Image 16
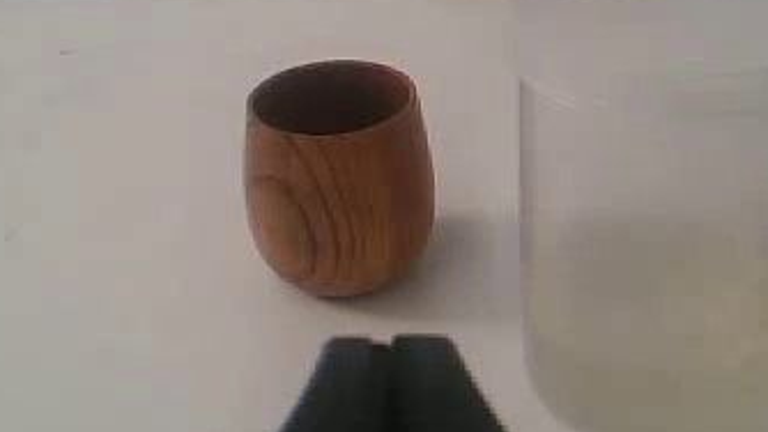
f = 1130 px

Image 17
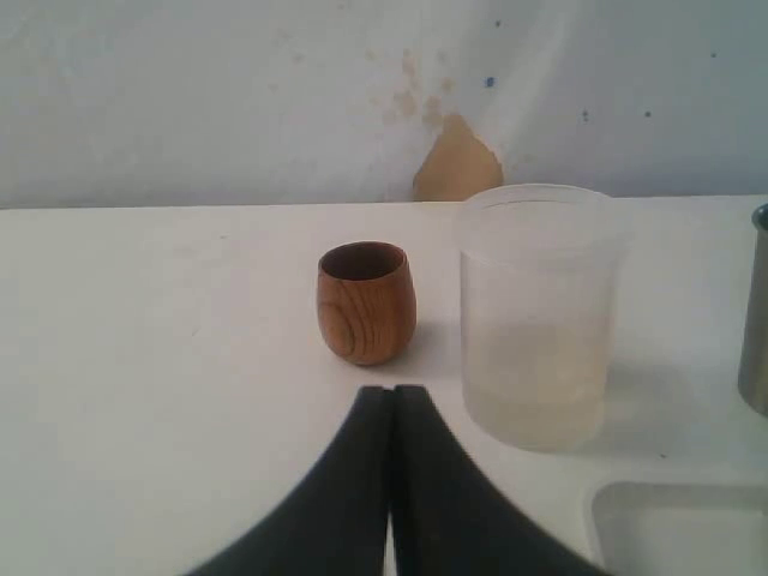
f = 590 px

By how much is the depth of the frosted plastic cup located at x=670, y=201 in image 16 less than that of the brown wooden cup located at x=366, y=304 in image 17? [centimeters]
8 centimetres

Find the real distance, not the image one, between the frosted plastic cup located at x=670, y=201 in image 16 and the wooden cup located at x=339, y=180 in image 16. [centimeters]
13 centimetres

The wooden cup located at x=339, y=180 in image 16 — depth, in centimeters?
40 centimetres

